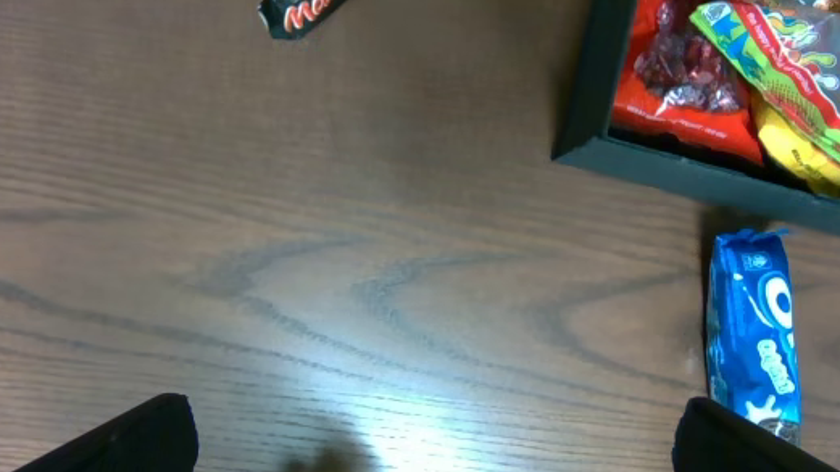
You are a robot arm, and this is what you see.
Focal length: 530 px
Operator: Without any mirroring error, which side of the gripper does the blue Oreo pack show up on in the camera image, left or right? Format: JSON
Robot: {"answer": "right"}
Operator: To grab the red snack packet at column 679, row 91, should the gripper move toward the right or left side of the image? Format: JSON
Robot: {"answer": "right"}
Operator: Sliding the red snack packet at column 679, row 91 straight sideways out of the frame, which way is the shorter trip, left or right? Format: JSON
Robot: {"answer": "right"}
